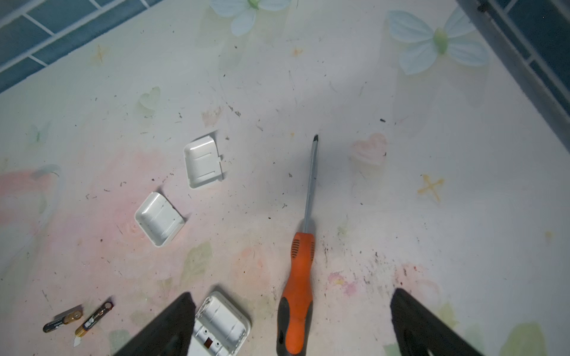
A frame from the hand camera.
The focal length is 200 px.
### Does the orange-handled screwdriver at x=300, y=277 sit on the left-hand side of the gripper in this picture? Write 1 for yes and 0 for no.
0

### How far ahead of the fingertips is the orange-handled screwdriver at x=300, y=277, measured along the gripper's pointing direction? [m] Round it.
0.07m.

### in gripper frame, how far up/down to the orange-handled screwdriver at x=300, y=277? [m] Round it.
0.06m down.

